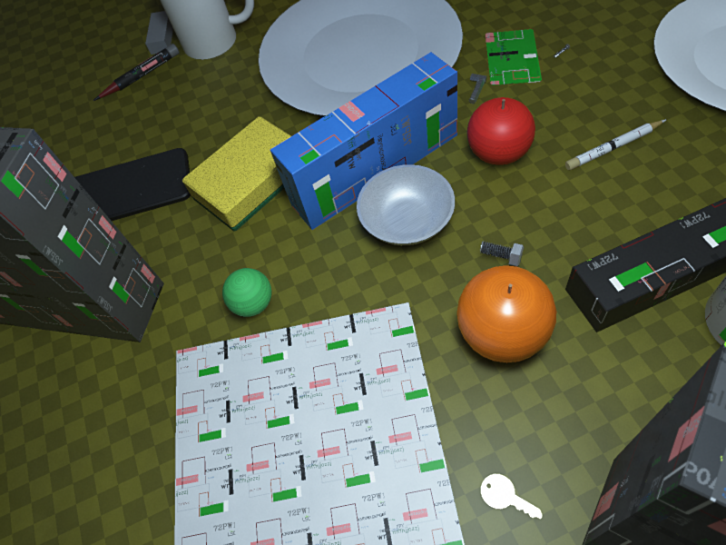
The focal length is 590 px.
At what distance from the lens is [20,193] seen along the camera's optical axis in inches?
15.03

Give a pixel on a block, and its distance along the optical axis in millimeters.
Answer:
[159, 32], 742 millimeters

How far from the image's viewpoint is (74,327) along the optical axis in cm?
53.0

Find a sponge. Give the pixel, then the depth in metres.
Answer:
(239, 174), 0.578 metres

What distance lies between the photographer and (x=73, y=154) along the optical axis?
0.671m

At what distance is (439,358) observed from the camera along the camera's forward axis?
19.15 inches

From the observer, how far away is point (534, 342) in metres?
0.432

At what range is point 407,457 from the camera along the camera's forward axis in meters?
0.449

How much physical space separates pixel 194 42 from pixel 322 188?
1.019ft

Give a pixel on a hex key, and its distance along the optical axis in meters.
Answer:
[477, 87], 0.630 meters

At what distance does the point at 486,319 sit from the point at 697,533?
198 mm

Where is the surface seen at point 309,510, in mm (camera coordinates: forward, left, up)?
(439, 40, -177)

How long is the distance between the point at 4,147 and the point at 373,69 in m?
0.408

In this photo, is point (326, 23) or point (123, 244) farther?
point (326, 23)

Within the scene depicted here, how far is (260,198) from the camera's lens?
22.96 inches

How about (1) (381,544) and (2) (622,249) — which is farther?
(2) (622,249)

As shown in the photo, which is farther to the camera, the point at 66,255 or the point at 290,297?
the point at 290,297

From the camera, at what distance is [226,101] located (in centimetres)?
68.3

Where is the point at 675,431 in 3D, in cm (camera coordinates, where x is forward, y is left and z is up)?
(27.1, -14.4, -7.3)

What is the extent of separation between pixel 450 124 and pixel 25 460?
0.487 m
